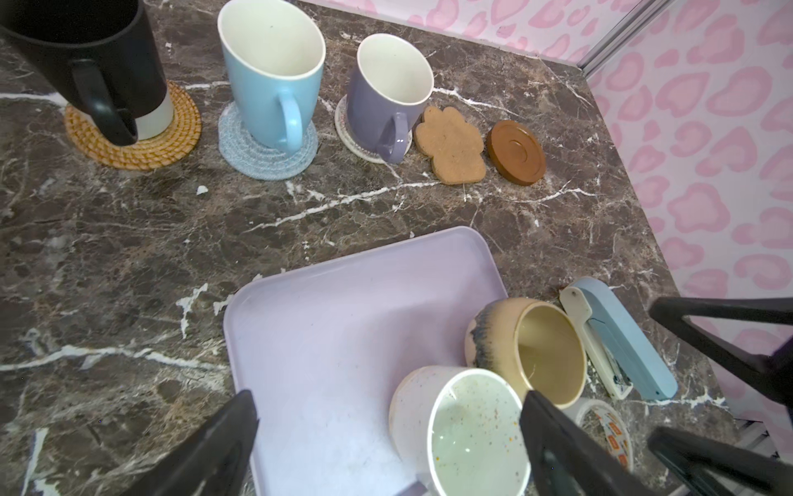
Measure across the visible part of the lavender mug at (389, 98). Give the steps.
Actual size: about 8.1 cm
Edge pixels: (349, 81), (422, 112)
Apparent size = sqrt((422 - 349)^2 + (112 - 81)^2) = 79 px
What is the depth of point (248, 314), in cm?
25.6
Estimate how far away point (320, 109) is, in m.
0.358
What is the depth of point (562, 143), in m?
0.515
